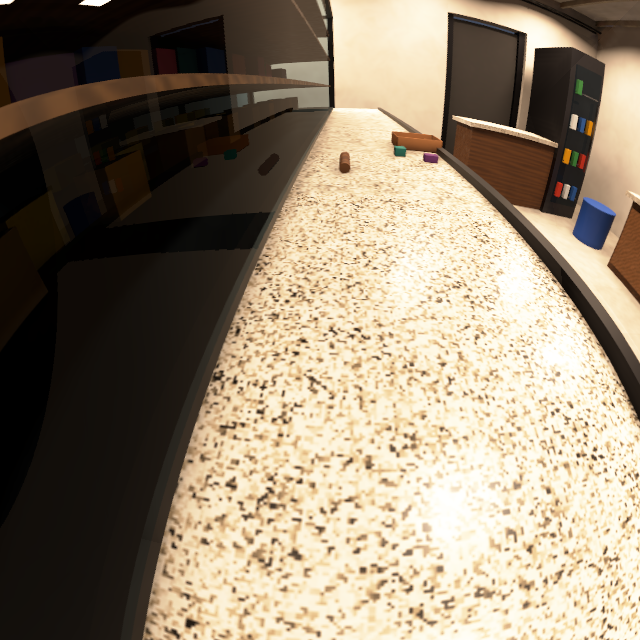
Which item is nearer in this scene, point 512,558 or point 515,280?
point 512,558

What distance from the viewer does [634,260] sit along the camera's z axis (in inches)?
68.81

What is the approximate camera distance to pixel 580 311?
35.0cm

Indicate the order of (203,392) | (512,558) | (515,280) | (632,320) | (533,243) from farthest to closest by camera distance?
(632,320)
(533,243)
(515,280)
(203,392)
(512,558)

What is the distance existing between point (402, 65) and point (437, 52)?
533 millimetres

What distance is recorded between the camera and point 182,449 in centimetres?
22.0

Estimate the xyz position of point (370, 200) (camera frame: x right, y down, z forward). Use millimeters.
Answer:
(110, -259, 631)

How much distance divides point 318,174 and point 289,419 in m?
0.720

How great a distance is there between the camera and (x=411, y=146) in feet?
3.445

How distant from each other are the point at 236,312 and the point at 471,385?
0.280 metres

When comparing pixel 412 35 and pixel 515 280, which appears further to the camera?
pixel 412 35

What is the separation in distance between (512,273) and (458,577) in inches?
16.85

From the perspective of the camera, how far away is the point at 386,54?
2875 mm

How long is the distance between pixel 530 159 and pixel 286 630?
13.653 ft

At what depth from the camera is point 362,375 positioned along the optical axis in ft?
0.972

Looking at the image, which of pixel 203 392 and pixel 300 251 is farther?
pixel 300 251

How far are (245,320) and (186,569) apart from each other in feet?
0.888

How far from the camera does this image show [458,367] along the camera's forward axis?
297 millimetres

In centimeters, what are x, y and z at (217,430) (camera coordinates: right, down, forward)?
(-9.1, 9.9, 25.4)

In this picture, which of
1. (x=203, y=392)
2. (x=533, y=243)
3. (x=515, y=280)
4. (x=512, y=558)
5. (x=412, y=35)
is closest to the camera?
(x=512, y=558)

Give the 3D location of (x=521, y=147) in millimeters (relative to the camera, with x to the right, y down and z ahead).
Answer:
(2317, -1984, 2640)

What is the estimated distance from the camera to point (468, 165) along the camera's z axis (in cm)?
292.3

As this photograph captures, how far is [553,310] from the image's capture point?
357mm
